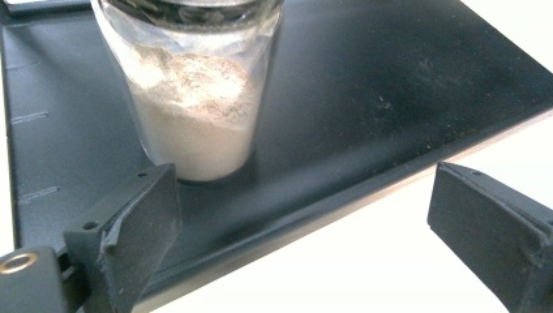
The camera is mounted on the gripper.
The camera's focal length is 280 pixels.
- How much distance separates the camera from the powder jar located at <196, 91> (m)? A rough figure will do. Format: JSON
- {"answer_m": 0.09}
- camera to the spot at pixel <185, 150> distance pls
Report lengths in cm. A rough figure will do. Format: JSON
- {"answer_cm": 12}
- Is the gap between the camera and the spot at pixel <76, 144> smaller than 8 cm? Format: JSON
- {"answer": false}
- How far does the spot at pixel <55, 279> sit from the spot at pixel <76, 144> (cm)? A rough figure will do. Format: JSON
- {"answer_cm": 12}
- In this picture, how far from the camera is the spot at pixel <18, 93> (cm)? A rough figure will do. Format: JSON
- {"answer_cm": 15}
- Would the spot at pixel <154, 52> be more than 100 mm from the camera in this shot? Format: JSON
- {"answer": false}
